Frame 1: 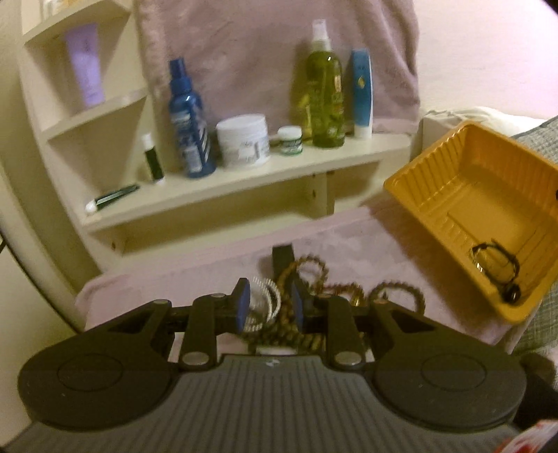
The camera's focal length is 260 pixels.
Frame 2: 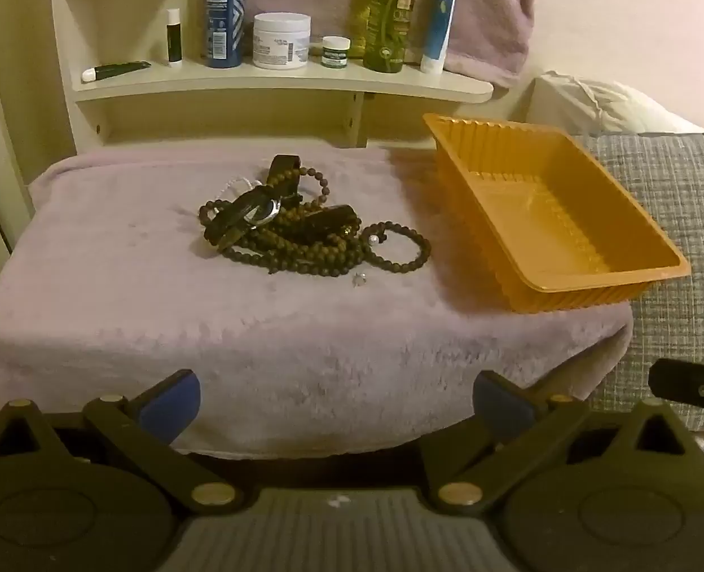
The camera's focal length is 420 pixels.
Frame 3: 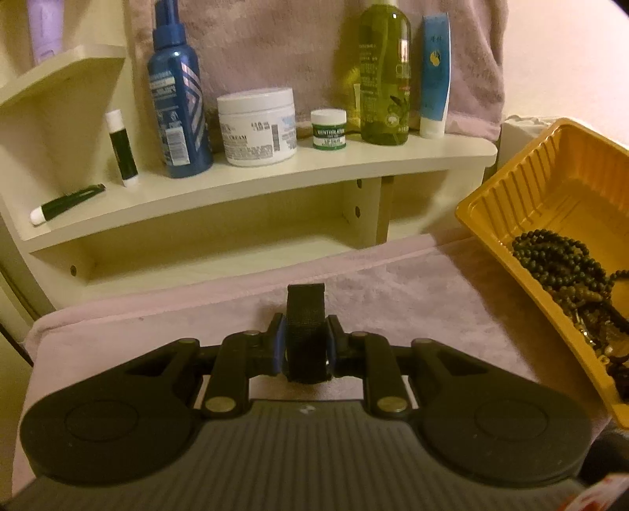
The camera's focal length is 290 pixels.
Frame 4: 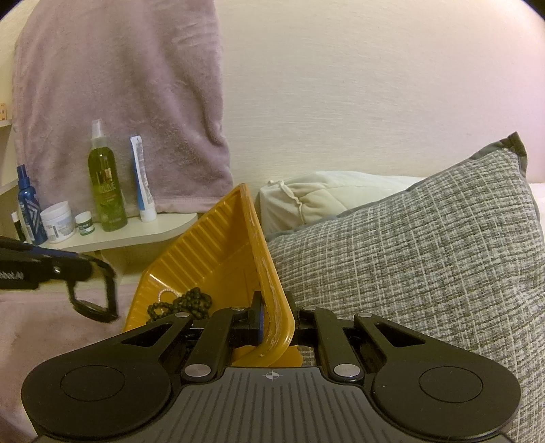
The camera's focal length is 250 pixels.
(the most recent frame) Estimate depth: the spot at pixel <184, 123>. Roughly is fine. 35 centimetres
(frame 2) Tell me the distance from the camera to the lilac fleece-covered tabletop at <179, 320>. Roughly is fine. 28 centimetres
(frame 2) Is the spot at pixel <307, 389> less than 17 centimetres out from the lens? no
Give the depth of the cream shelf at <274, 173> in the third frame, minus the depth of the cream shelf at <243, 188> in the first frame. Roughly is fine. -10 centimetres
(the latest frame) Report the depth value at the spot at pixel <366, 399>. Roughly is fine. 4 centimetres
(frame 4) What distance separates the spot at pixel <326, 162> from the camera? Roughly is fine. 49 centimetres
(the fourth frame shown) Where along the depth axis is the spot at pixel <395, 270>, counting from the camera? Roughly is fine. 22 centimetres
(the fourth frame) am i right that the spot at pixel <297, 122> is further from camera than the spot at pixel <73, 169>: yes
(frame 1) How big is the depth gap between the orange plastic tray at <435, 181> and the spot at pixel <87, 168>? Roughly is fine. 5 centimetres
